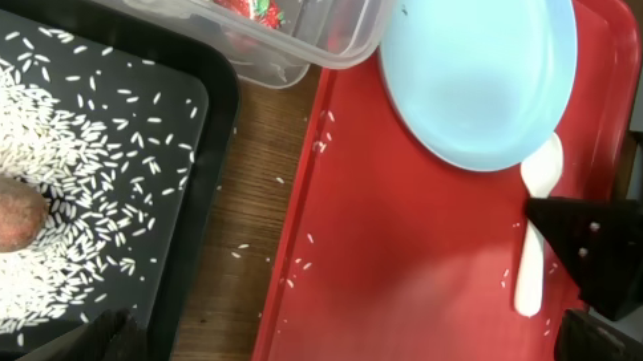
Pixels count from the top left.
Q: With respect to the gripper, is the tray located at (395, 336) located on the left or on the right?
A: It's right for the tray located at (395, 336).
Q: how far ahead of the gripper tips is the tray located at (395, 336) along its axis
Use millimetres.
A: Looks like 166 millimetres.
